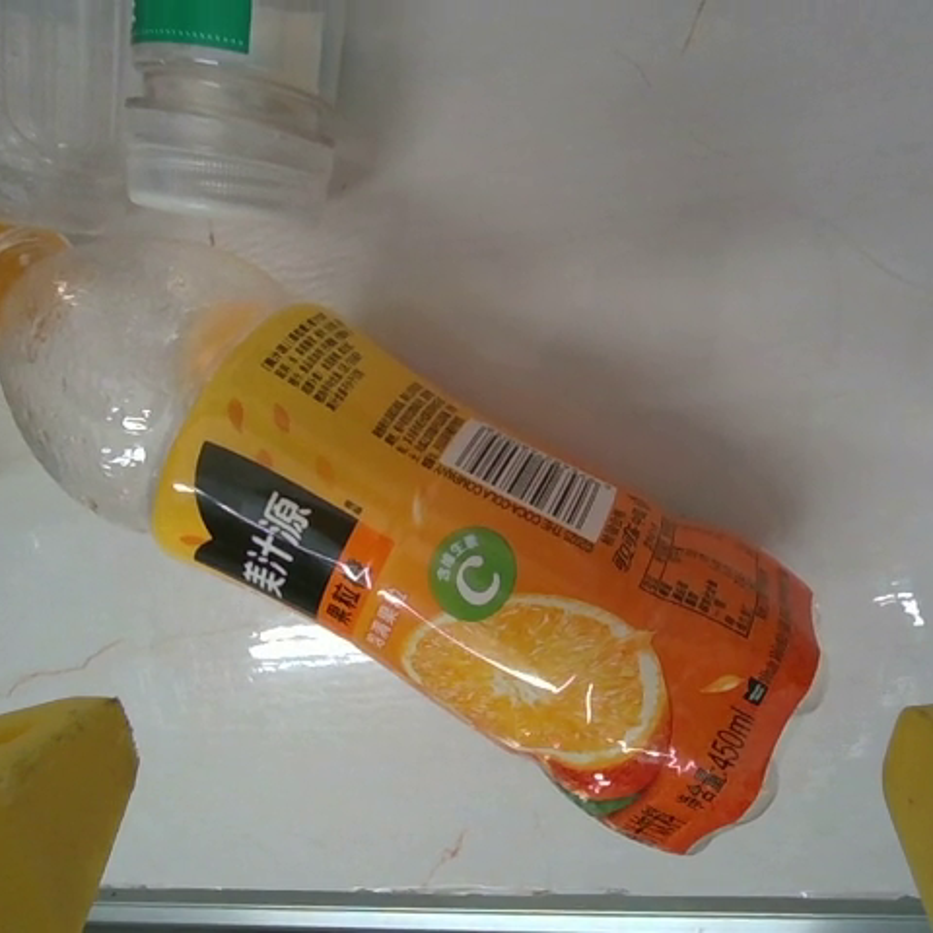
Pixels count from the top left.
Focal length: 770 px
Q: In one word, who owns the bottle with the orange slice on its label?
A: Unknown
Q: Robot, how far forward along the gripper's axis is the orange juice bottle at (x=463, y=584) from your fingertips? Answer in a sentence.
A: For the fingertips to be even with the orange juice bottle at (x=463, y=584), the arm must advance 4.5 centimeters.
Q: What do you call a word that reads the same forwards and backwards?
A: A word that reads the same in both directions is called a palindrome.
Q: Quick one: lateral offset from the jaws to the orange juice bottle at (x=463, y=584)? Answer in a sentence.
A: The horizontal offset in the image from the tool tip to the orange juice bottle at (x=463, y=584) is 0.8 centimeters left.
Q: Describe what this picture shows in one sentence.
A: A plastic bottle with an orange and yellow juice label lies on a shiny pale surface, with clear plastic containers at the top left and yellow gripper fingers at the lower edges.
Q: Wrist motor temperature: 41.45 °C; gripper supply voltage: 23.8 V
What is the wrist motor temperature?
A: The wrist motor temperature is 41.45 °C.
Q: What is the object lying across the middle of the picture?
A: It is a plastic juice bottle with an orange and yellow label.
